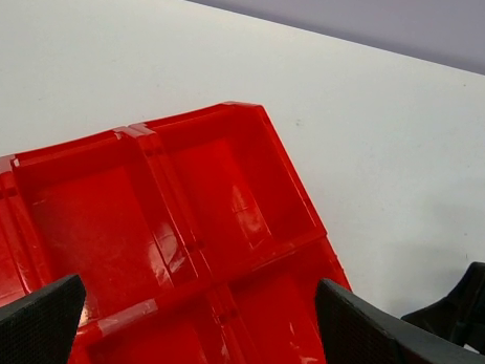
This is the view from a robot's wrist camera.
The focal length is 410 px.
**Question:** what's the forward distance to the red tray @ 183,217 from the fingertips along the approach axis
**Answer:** 14.6 centimetres

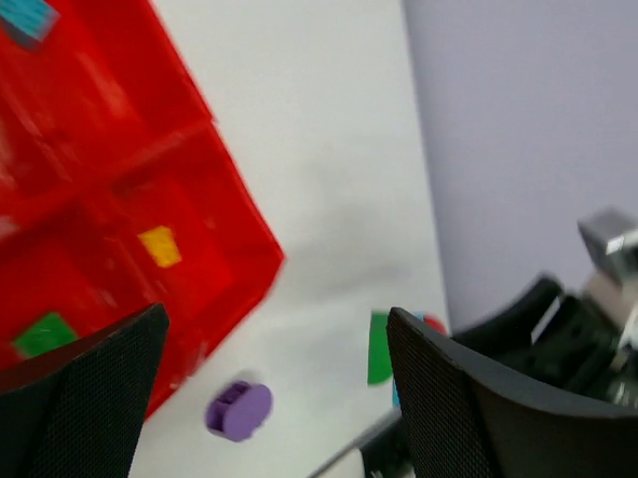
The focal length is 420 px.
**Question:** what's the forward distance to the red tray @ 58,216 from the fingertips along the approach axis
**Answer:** 10.6 centimetres

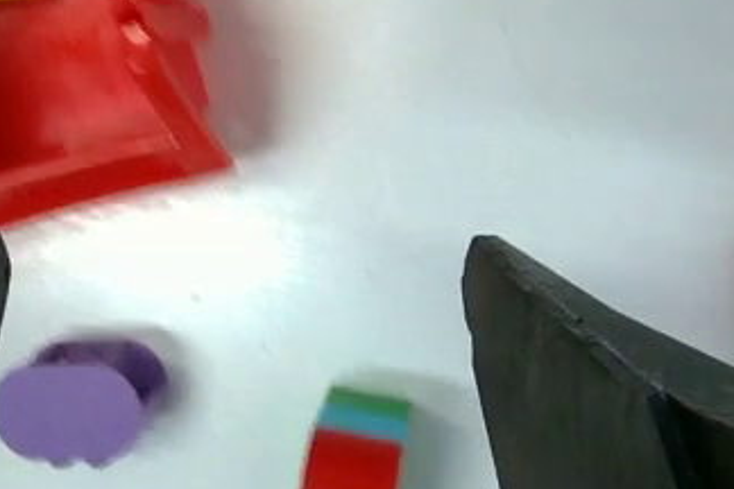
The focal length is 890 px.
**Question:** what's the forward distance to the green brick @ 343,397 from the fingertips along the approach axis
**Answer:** 6.1 centimetres

